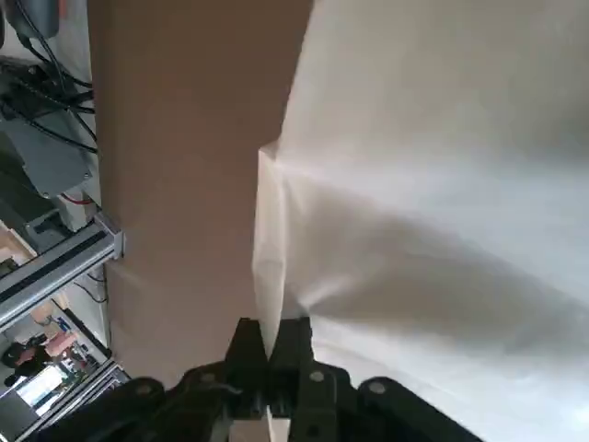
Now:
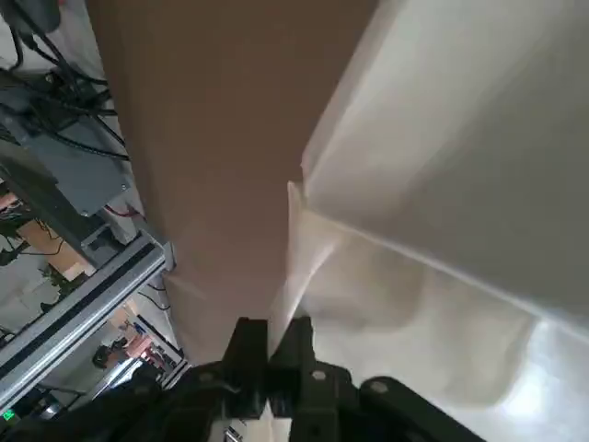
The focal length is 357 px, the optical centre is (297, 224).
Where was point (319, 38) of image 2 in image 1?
[267, 98]
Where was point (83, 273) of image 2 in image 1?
[9, 259]
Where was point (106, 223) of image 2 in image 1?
[56, 208]
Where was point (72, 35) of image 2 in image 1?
[64, 41]
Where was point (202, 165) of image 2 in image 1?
[167, 168]
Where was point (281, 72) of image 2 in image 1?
[239, 113]
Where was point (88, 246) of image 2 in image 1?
[33, 228]
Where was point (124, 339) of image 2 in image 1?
[44, 336]
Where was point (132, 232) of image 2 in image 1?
[83, 220]
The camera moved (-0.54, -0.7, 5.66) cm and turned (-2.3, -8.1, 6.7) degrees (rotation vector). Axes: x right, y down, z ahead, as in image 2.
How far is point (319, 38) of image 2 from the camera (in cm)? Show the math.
Same point in image 1: (267, 98)
Lens distortion: small
Corrected for the turn = (267, 98) rotated by (2.3, 8.1, -6.7) degrees = (302, 84)
Shift in y = 84 - 38 = 46 px
Pixels from centre = 84 - 224 = -140 px
Depth = (focal length * move down - pixels from centre * move ahead) / shift = (357 * (-0.7) - (-140) * 5.66) / 46 = (-249.9 - (-792.4)) / 46 = 542.5 / 46 = 11.8 cm
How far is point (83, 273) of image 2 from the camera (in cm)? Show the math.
Same point in image 1: (9, 259)
Lens distortion: small
Corrected for the turn = (9, 259) rotated by (2.3, 8.1, -6.7) degrees = (90, 269)
Shift in x = 90 - 83 = 7 px, too small to triangulate
Depth by eye ≈ 141.0 cm
